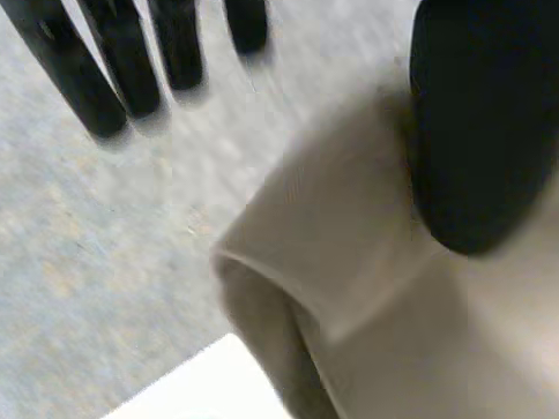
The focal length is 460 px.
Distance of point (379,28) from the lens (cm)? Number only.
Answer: 52.5
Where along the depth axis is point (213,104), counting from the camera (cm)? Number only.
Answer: 47.6
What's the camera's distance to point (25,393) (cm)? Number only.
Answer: 44.8
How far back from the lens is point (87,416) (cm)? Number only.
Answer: 46.8
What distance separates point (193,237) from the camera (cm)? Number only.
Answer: 48.3
